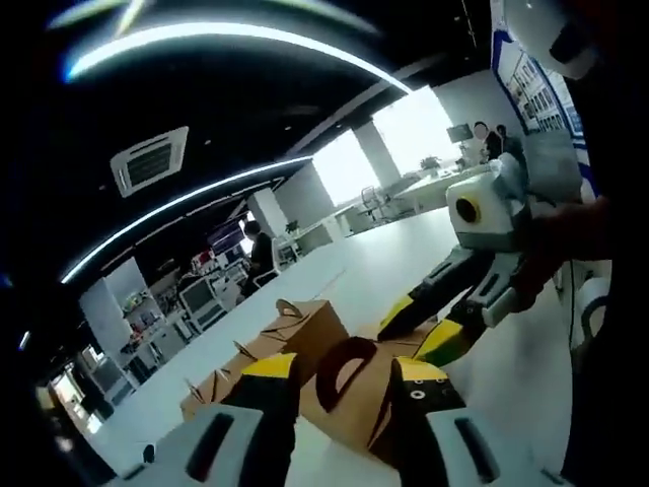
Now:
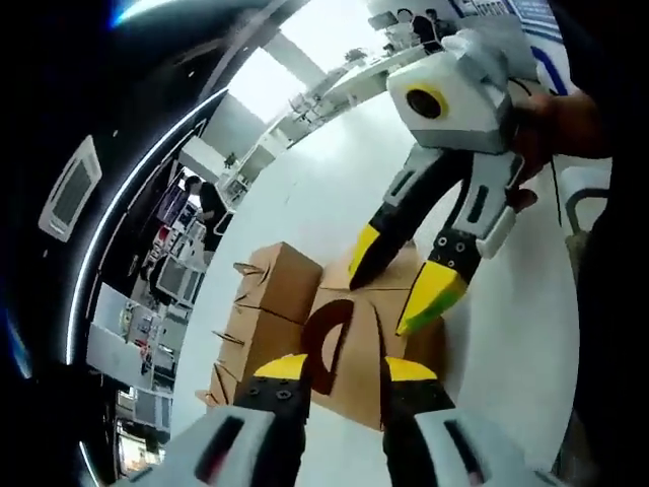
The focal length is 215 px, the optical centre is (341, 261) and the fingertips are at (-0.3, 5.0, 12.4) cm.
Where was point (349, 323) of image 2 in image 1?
[368, 362]
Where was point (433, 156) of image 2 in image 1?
[467, 254]
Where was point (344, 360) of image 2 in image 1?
[353, 387]
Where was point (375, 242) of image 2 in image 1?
[408, 306]
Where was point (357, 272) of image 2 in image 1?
[387, 326]
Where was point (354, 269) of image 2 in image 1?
[385, 323]
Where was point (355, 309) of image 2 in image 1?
[376, 353]
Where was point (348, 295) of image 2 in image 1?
[373, 342]
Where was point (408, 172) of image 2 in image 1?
[446, 264]
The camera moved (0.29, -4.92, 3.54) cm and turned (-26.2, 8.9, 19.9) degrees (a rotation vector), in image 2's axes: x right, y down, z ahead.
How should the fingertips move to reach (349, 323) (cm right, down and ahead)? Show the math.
Same point in image 1: (368, 362)
Lens distortion: too large to triangulate
Depth ≈ 15.1 cm
Right of the camera = (x − centre x) × depth ÷ focal length = (349 − 341) × 15.1 ÷ 215 = 0.6 cm
Down from the camera = (y − centre y) × depth ÷ focal length = (323 − 261) × 15.1 ÷ 215 = 4.4 cm
Offset = (right, down, depth) − fingertips = (0.6, 4.4, 15.1) − (-0.3, 5.0, 12.4) = (0.9, -0.6, 2.7) cm
Would closing now pinch that exact spot? no
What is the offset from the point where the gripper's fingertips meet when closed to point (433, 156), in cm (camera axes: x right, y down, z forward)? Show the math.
Same point in image 1: (467, 254)
Lens distortion: too large to triangulate
Depth ≈ 13.3 cm
Right of the camera ≈ 6.7 cm
Down from the camera ≈ -7.7 cm
Offset = (right, down, depth) − fingertips = (6.7, -7.7, 13.3) − (-0.3, 5.0, 12.4) = (7.0, -12.7, 0.9) cm
Would closing now pinch that exact spot? no
